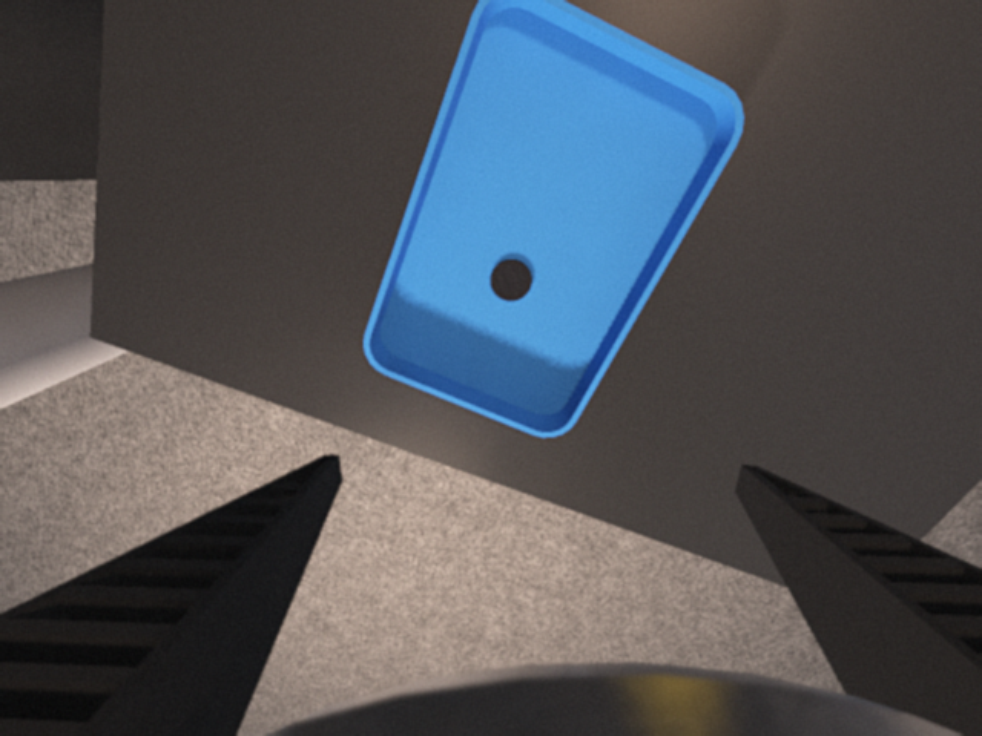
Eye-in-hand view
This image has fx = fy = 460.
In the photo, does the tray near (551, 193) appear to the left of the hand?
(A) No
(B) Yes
A
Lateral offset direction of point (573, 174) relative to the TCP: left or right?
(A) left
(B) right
B
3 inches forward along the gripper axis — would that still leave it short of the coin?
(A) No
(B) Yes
B
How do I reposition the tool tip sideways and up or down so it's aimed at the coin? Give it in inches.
0.2 inches left / 0.2 inches up
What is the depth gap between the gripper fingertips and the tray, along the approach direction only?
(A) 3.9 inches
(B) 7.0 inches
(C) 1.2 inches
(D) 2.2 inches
B
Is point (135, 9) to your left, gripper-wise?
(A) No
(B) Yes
B
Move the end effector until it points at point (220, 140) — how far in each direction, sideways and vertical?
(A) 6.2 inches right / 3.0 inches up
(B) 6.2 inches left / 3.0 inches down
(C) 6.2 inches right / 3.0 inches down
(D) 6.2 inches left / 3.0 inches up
D
